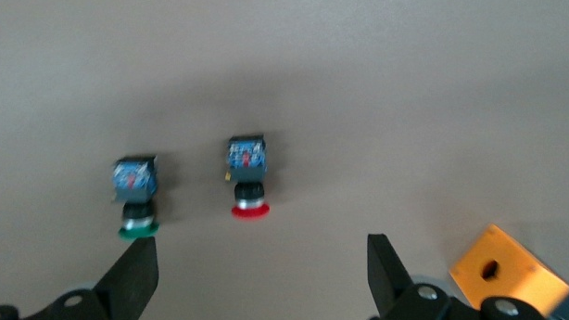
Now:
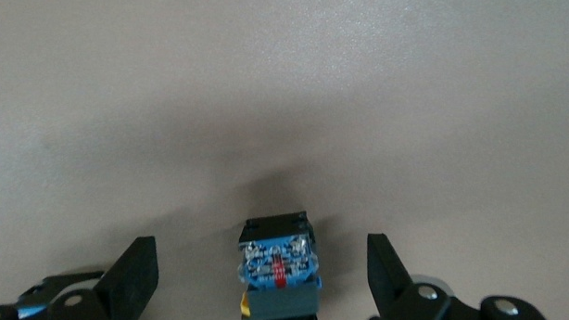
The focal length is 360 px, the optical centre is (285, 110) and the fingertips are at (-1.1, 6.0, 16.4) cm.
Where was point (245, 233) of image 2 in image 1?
[230, 139]
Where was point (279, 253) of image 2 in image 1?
[246, 150]
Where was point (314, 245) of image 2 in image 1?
[264, 148]
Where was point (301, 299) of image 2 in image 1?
[255, 174]
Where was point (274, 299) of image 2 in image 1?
[242, 172]
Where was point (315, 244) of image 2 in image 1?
[266, 149]
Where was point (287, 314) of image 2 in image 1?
[248, 181]
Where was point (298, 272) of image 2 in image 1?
[254, 160]
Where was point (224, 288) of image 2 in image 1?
[217, 166]
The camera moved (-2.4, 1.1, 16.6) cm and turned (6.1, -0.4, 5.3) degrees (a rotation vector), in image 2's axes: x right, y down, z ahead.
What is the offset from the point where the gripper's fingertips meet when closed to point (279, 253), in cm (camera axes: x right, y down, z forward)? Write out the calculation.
Same point in image 1: (246, 150)
Lens distortion: small
Without the rotation = (246, 150) rotated by (-6.1, 0.4, -5.3) degrees = (254, 193)
Shift in y = 193 - 253 = -60 px
Pixels from centre = 193 - 110 = 83 px
Depth = (focal length · move down - pixels from centre · move ahead) / shift = (360 · 1.1 - 83 · 16.6) / (-60) = (396 - 1377.8) / (-60) = -981.8 / (-60) = 16.4 cm
Right of the camera = (x - centre x) · depth / focal length = (279 - 285) · 16.4 / 360 = -0.3 cm
Down from the camera = (y - centre y) · depth / focal length = (253 - 110) · 16.4 / 360 = 6.5 cm
From the fingertips = (right, down, depth) - fingertips = (-0.3, 6.5, 16.4) - (-1.1, 6.0, 16.4) = (0.8, 0.5, 0.0) cm
Between the fingers? yes
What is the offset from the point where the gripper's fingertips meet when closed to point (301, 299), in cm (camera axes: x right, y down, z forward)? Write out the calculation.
Same point in image 1: (255, 174)
Lens distortion: small
Without the rotation = (255, 174) rotated by (-6.1, 0.4, -5.3) degrees = (265, 217)
Shift in y = 217 - 299 = -82 px
Pixels from centre = 217 - 110 = 107 px
Depth = (focal length · move down - pixels from centre · move ahead) / shift = (360 · 1.1 - 107 · 16.6) / (-82) = (396 - 1776.2) / (-82) = -1380.2 / (-82) = 16.8 cm
Right of the camera = (x - centre x) · depth / focal length = (301 - 285) · 16.8 / 360 = 0.7 cm
Down from the camera = (y - centre y) · depth / focal length = (299 - 110) · 16.8 / 360 = 8.8 cm
From the fingertips = (right, down, depth) - fingertips = (0.7, 8.8, 16.8) - (-1.1, 6.0, 16.4) = (1.8, 2.8, 0.4) cm
Between the fingers? no
